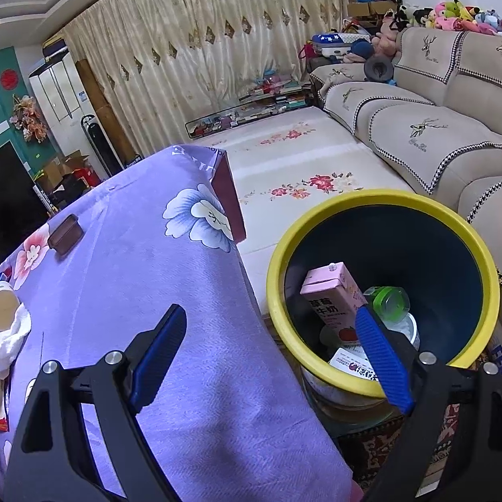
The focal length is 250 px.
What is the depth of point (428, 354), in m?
0.069
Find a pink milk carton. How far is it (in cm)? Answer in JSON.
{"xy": [331, 291], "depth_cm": 25.0}
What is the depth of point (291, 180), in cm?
123.0
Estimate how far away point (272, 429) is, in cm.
10.9
